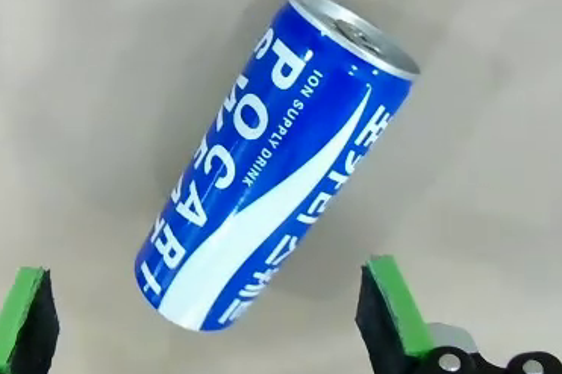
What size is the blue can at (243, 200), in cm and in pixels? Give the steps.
Actual size: about 13.8 cm
Edge pixels: (166, 317), (364, 20)
Apparent size = sqrt((364 - 166)^2 + (317 - 20)^2) = 357 px
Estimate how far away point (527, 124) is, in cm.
19.4
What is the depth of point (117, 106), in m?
0.240
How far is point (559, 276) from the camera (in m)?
0.212
